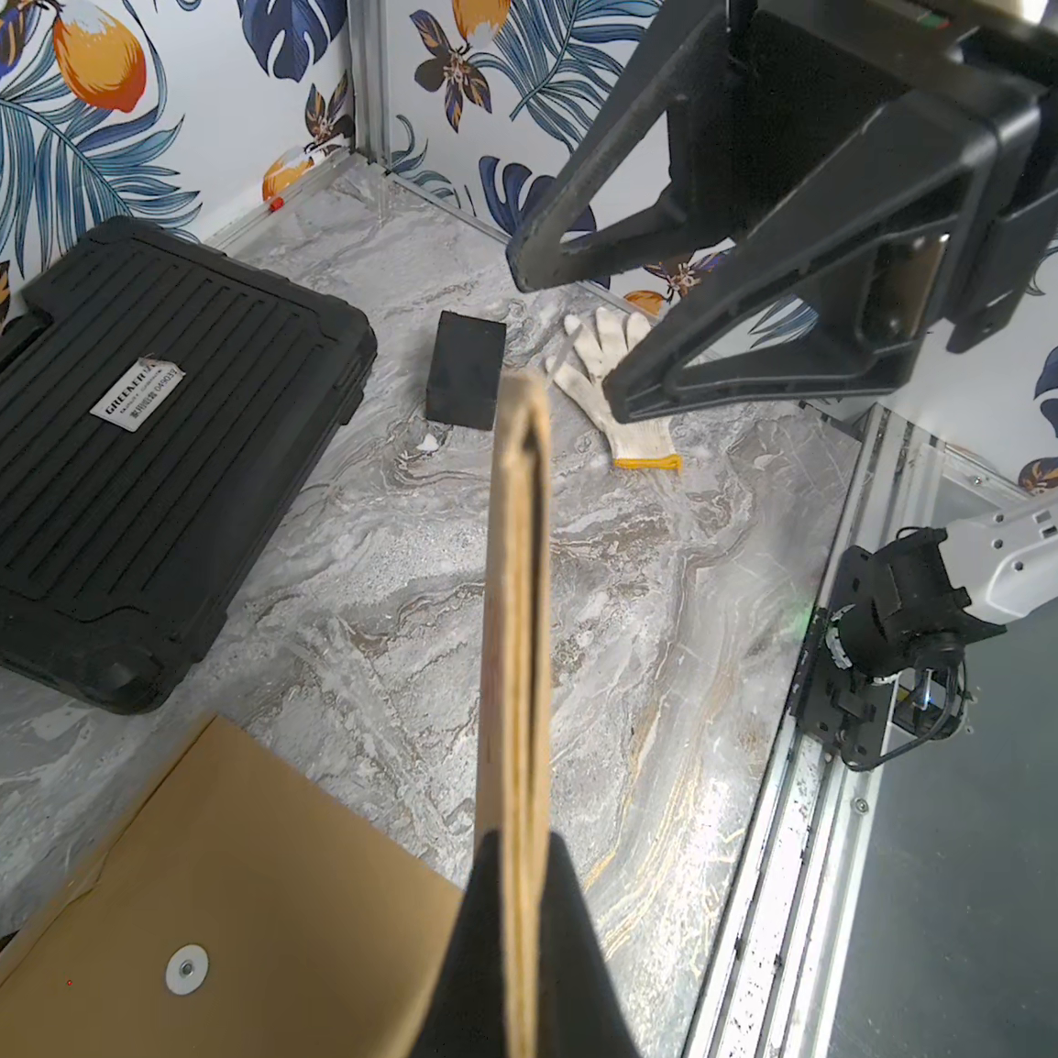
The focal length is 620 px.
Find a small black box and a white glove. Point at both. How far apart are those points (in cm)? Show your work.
Small black box: pixel (471, 341), depth ≈ 63.6 cm
White glove: pixel (643, 445), depth ≈ 64.5 cm
Offset across the image ≈ 20.4 cm
Depth offset = 64.5 − 63.6 = 0.9 cm
Straight-line distance = √(offset across the image² + depth offset²) = √(20.4² + 0.9²) = 20.4 cm
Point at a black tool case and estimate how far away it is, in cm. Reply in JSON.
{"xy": [61, 540], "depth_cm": 42.2}
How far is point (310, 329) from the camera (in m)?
0.55
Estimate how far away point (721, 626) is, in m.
0.57
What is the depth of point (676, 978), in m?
0.43
